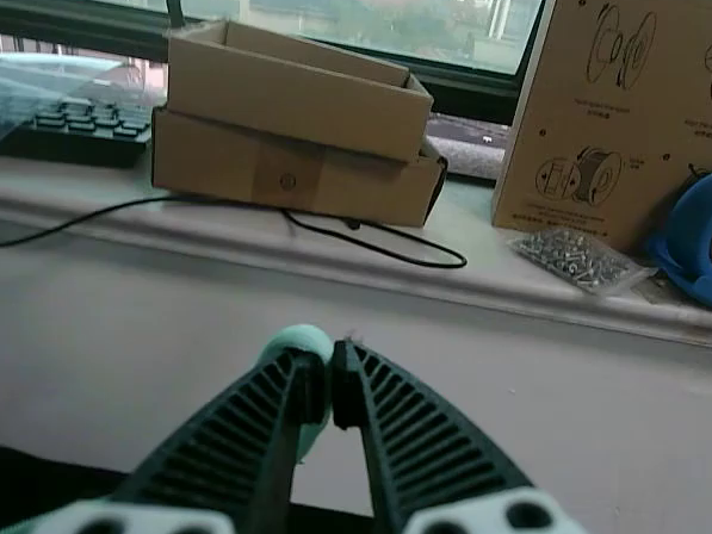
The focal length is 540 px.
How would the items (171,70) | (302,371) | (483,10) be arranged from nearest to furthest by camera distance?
(302,371), (171,70), (483,10)

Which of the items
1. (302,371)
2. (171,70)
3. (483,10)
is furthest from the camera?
(483,10)

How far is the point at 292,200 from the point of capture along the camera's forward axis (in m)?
0.312

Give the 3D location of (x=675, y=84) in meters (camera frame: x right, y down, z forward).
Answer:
(0.179, -0.103, 0.302)

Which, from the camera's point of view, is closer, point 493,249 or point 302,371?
point 302,371

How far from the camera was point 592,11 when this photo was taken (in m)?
0.290

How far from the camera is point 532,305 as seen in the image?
0.310 m

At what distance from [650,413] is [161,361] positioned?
0.334 meters

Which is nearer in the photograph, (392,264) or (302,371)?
(302,371)

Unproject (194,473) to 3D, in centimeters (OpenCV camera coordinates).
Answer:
(-2.6, 3.4, 8.9)

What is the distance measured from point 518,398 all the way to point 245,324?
0.625 ft

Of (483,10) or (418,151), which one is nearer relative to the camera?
(418,151)

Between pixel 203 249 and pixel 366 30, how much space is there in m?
0.368

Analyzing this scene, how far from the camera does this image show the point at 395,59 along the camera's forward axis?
58.0 centimetres

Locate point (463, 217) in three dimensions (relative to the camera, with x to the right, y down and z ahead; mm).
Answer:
(73, -34, 365)

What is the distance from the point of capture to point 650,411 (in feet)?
1.214

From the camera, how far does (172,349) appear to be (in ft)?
1.184

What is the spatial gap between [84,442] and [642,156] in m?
0.427

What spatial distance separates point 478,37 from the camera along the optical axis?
56.1 centimetres

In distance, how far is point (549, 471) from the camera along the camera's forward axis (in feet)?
1.342

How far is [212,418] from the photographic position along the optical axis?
10.1 centimetres

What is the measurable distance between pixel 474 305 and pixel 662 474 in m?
0.216

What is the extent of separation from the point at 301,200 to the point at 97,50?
16.23 inches
